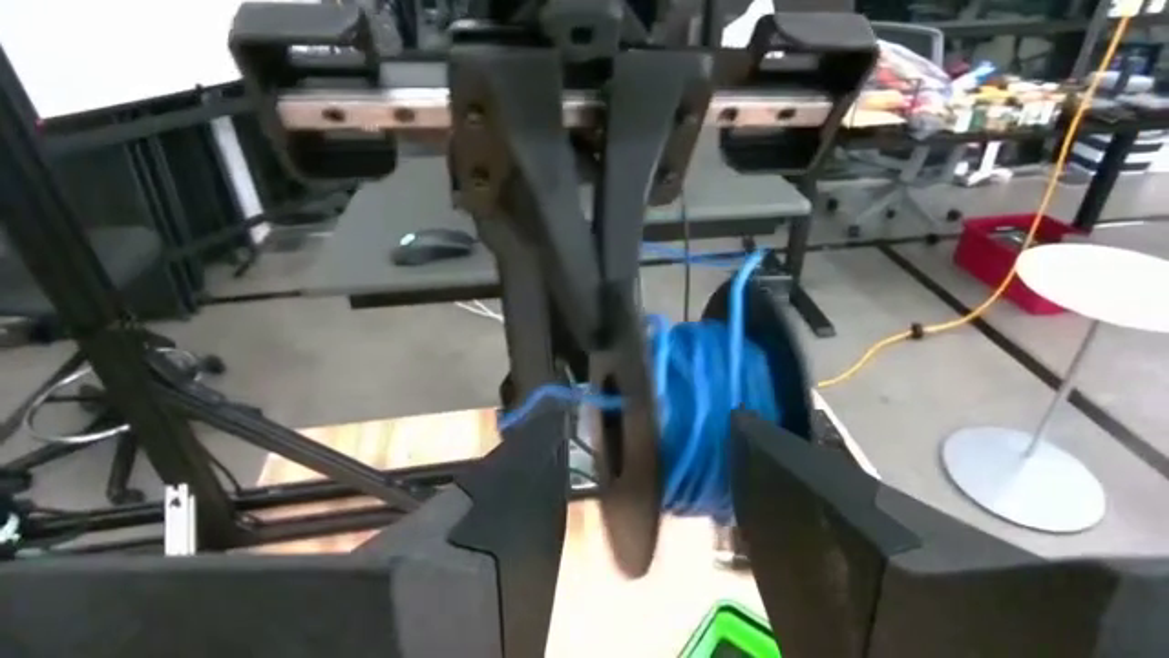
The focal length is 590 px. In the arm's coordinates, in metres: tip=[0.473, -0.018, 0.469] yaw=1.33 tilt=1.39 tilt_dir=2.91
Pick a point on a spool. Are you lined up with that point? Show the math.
Spool: pixel (685, 412)
Spot straight below the gripper: (649, 518)
Error right in the picture ≈ 0.008 m
Error up in the picture ≈ 0.013 m
Picture right, in the arm's axes = (cos(yaw), sin(yaw)) = (cos(1.33), sin(1.33)) = (0.238, 0.971)
Picture up, in the arm's axes = (-sin(yaw), cos(yaw)) = (-0.971, 0.238)
Move = error right * picture right + error up * picture up = 0.008 * (0.238, 0.971) + 0.013 * (-0.971, 0.238) = (-0.011, 0.011) m
Goal = tip + move = (0.473, -0.018) + (-0.011, 0.011) = (0.462, -0.007) m
Distance to move = sqrt((-0.011)^2 + 0.011^2) = 0.016 m
Lined up (within 0.02 m)? 0.016 < 0.02, so yes
